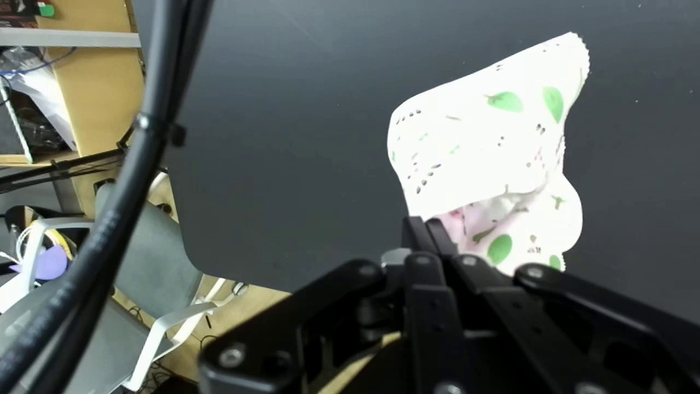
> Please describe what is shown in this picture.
A black robotic gripper is positioned over a dark tabletop at a crumpled white cloth with a green leaf pattern, with chairs and cables visible to the left.
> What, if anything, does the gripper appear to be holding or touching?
A white cloth with green leaves
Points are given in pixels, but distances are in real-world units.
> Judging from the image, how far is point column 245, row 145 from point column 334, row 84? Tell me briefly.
7.8 inches
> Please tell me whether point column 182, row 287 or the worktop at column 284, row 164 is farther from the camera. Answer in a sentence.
The farther one is point column 182, row 287.
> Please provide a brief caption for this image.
Robotic gripper at a leaf-patterned cloth
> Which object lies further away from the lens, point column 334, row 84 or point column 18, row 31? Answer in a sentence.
The more distant is point column 18, row 31.
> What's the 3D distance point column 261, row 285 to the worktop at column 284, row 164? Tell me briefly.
Somewhere around 10.2 inches.
